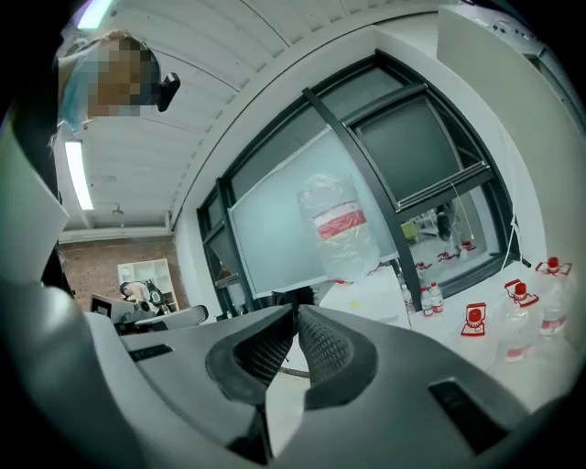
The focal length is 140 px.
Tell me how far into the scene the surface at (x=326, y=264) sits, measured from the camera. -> It's 22 inches away.
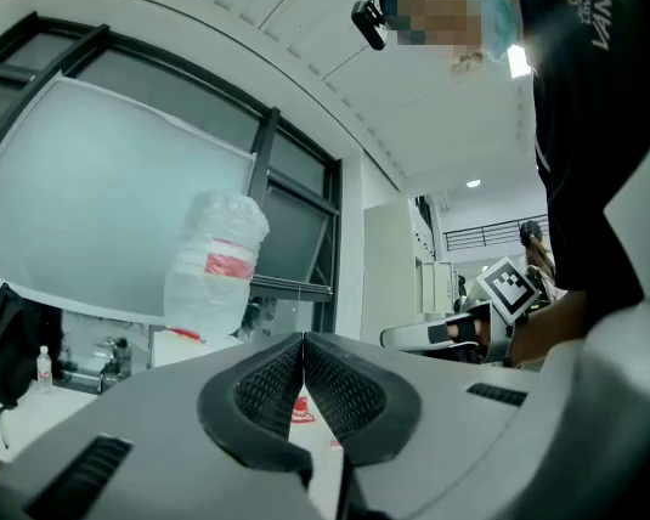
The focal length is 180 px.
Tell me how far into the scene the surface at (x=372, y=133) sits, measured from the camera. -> It's 80 inches away.
